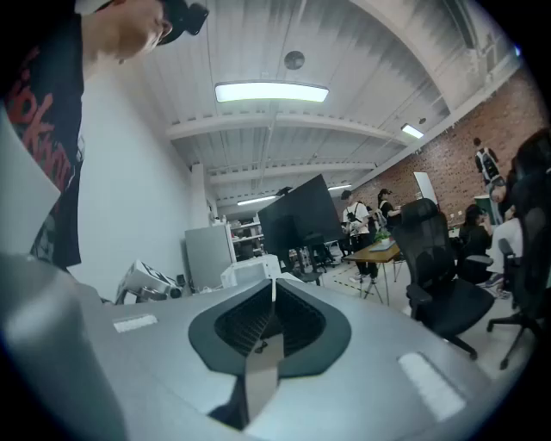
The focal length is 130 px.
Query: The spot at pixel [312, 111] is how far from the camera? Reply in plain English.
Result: The estimated depth of the spot at pixel [312, 111] from the camera is 1.67 m.
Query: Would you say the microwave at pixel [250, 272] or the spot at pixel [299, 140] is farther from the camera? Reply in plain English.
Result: Seen from the camera, of the microwave at pixel [250, 272] and the spot at pixel [299, 140] the further one is the spot at pixel [299, 140].
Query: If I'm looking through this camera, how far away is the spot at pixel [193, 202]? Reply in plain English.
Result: In this image, the depth of the spot at pixel [193, 202] is roughly 2.06 m.
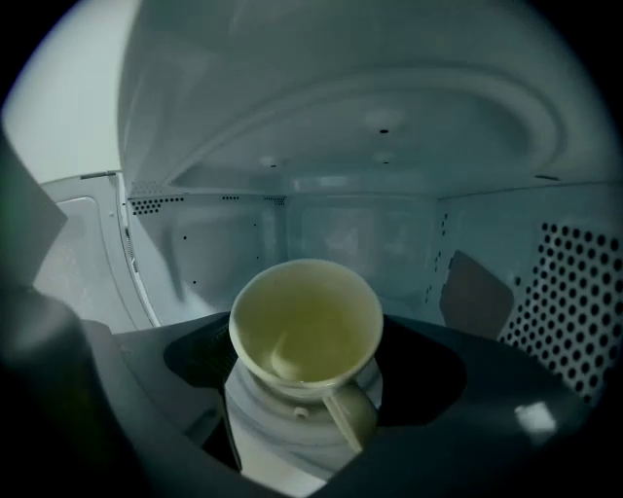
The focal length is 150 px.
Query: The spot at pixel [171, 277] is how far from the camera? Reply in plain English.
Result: The estimated depth of the spot at pixel [171, 277] from the camera is 0.14 m.
